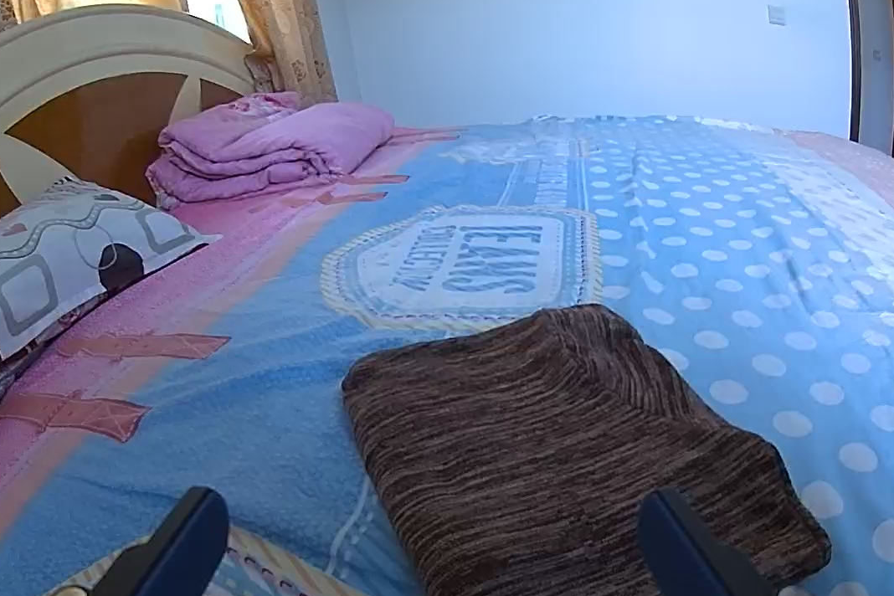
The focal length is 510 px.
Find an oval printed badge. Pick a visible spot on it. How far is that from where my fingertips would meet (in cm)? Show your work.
Where the fingertips would meet: pixel (426, 479), depth ≈ 13.1 cm
Oval printed badge: pixel (459, 270), depth ≈ 54.6 cm
Ahead = object depth − fingertip depth = 54.6 − 13.1 = 41.5 cm
Right of the fingertips ≈ 3.4 cm
Down from the fingertips ≈ -11.6 cm
Distance = √(ahead² + right² + down²) = √(41.5² + 3.4² + (-11.6)²) = 43.2 cm
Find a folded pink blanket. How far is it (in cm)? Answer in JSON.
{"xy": [276, 144], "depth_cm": 96.7}
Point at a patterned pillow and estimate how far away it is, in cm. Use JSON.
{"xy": [17, 295], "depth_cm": 44.6}
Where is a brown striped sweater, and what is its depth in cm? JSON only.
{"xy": [567, 497], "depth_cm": 23.5}
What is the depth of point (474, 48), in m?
2.041
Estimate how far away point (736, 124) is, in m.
1.193
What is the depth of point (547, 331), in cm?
34.5
